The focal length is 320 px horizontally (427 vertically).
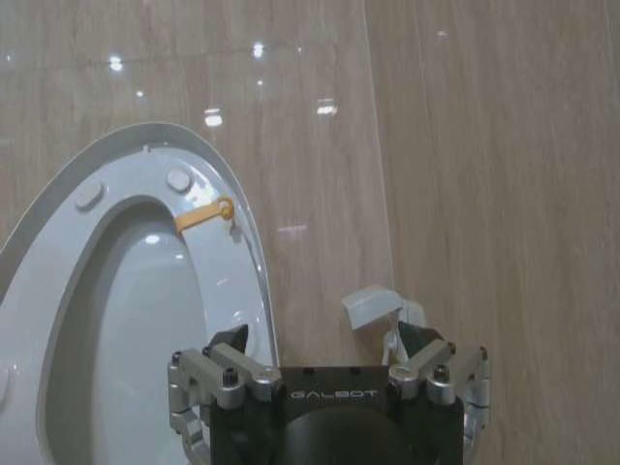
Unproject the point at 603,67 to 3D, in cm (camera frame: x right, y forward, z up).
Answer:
(24.8, 26.7, 10.7)

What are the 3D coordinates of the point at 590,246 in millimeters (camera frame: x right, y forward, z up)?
(259, 291, -8)

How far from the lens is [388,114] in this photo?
77.1cm

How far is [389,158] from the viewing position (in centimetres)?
78.1

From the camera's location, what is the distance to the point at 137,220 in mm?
478

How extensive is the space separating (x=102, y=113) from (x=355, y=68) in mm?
613

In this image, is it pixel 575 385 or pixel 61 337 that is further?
pixel 61 337

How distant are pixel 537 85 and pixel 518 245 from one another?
0.454 ft

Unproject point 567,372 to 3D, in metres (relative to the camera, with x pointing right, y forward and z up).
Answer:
(0.269, 0.329, -0.109)

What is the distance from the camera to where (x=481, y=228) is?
45.2 cm

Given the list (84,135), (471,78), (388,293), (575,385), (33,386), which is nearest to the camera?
(575,385)

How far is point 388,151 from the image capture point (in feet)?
2.571

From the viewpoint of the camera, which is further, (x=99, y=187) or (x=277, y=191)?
(x=277, y=191)

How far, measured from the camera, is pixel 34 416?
0.369m

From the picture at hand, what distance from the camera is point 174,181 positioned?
1.536 feet

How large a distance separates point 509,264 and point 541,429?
0.150 metres

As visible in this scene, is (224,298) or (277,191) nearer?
(224,298)

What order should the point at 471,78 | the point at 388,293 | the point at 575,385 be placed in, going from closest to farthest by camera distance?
the point at 575,385
the point at 471,78
the point at 388,293

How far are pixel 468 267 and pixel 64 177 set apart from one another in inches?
25.19

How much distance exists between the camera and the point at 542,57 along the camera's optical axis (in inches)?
12.81

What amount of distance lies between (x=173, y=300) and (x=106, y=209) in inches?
5.45

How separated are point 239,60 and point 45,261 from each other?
0.528 m

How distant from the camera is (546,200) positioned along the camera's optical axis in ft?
1.101
